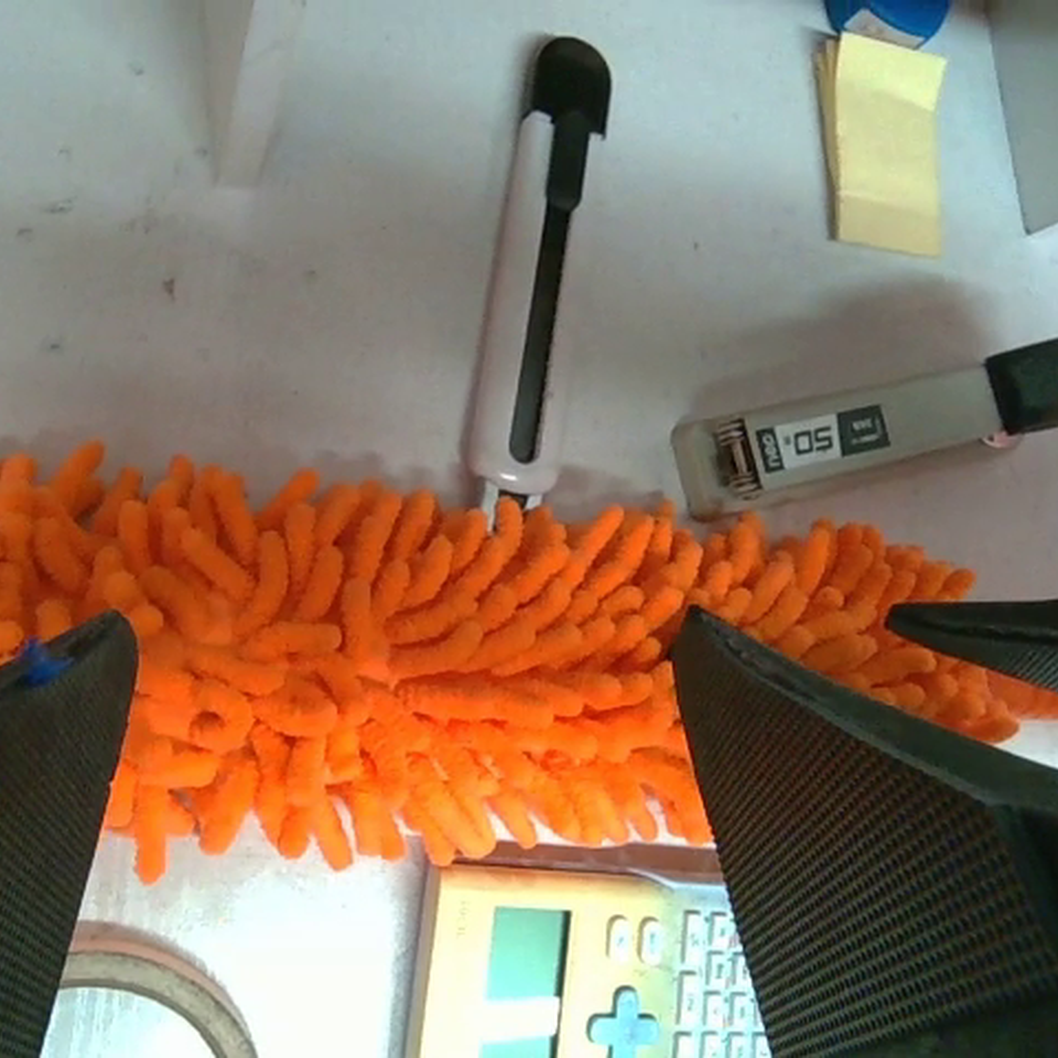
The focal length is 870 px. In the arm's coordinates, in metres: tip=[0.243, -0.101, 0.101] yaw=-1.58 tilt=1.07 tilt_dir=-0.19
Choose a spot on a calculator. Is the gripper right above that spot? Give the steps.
Calculator: pixel (541, 964)
Going straight down, the gripper lands at: (328, 642)
Gap right in the picture ≈ 0.064 m
Gap up in the picture ≈ -0.084 m
Picture right, in the arm's axes = (cos(yaw), sin(yaw)) = (cos(-1.58), sin(-1.58)) = (-0.009, -1.000)
Picture up, in the arm's axes = (-sin(yaw), cos(yaw)) = (1.000, -0.009)
Move = gap right × picture right + gap up × picture up = 0.064 × (-0.009, -1.000) + (-0.084) × (1.000, -0.009) = (-0.085, -0.063) m
Goal = tip + move = (0.243, -0.101) + (-0.085, -0.063) = (0.158, -0.164) m
Length of the move = √((-0.085)² + (-0.063)²) = 0.106 m
Lined up (within 0.02 m)? 0.106 ≥ 0.02, so no
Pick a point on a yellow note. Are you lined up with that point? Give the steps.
Yellow note: pixel (880, 89)
Going straight down, the gripper lands at: (328, 642)
Gap right in the picture ≈ 0.209 m
Gap up in the picture ≈ 0.206 m
Picture right, in the arm's axes = (cos(yaw), sin(yaw)) = (cos(-1.58), sin(-1.58)) = (-0.009, -1.000)
Picture up, in the arm's axes = (-sin(yaw), cos(yaw)) = (1.000, -0.009)
Move = gap right × picture right + gap up × picture up = 0.209 × (-0.009, -1.000) + 0.206 × (1.000, -0.009) = (0.204, -0.211) m
Goal = tip + move = (0.243, -0.101) + (0.204, -0.211) = (0.447, -0.312) m
Length of the move = √(0.204² + (-0.211)²) = 0.293 m
Lined up (within 0.02 m)? 0.293 ≥ 0.02, so no
